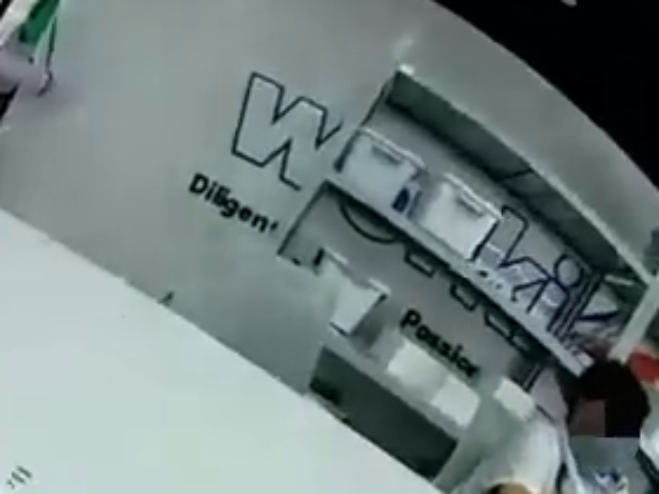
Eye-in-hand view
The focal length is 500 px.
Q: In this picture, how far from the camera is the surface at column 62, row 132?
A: 2.4 meters.
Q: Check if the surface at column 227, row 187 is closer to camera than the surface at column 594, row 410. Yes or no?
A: No.
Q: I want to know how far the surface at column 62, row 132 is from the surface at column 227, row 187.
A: 1.0 meters.
